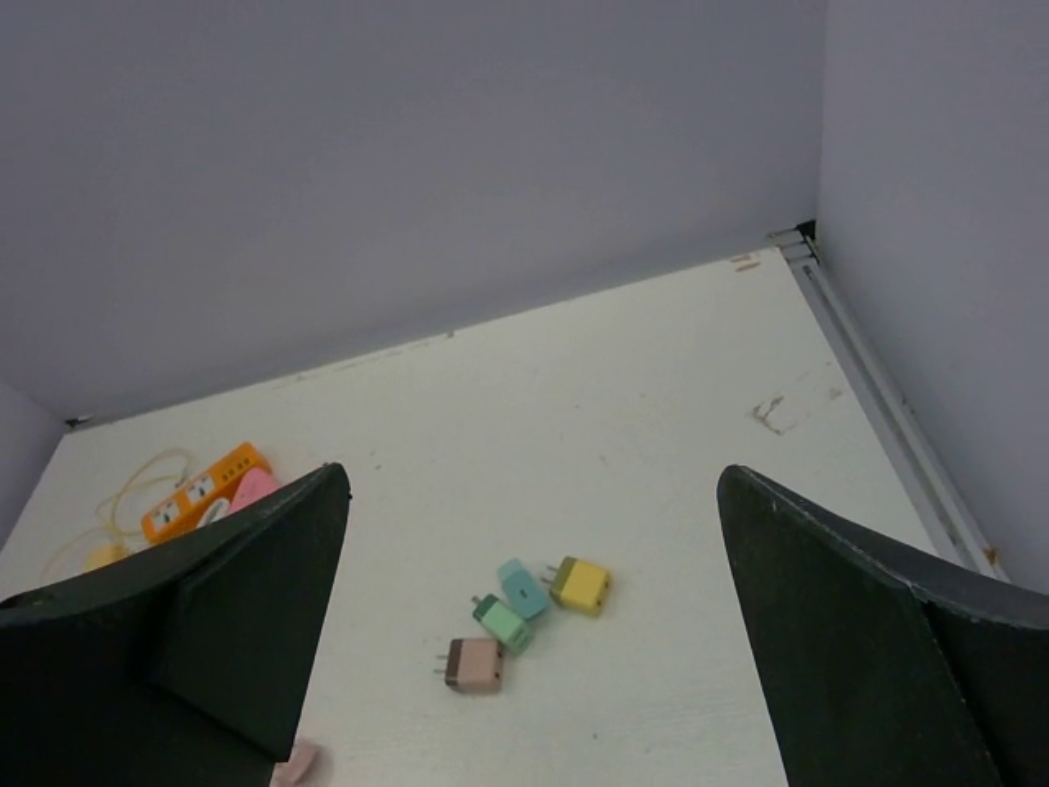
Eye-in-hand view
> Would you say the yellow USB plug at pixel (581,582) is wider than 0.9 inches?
Yes
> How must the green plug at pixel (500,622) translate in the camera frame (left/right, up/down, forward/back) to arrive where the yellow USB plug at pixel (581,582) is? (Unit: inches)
right: 2.8, up: 1.2, forward: 0.6
